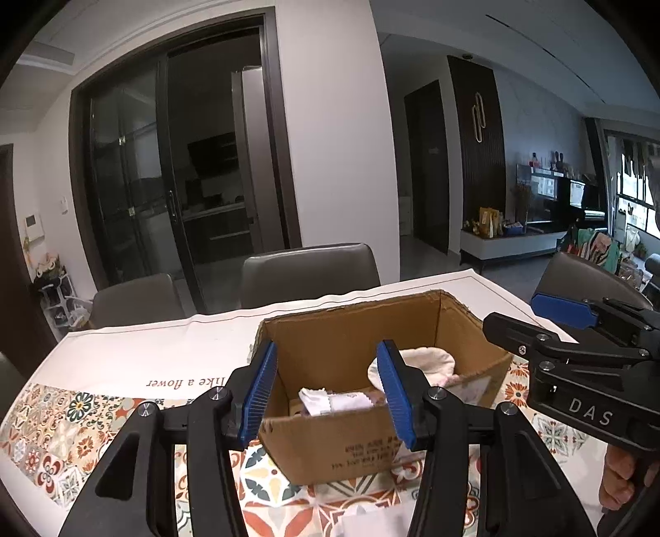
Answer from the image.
**Question:** how far away is the spot at pixel (127, 367) from the camera in this shot
[inches]
**Answer:** 16.7 in

**Question:** Does the open cardboard box at (355, 446) sit beyond the 5.6 in mark from the camera? (yes/no)
**Answer:** Yes

**Question:** Now determine: the white cloth at (326, 400) or the spot at pixel (335, 357), which is farther from the camera?
**Answer:** The spot at pixel (335, 357)

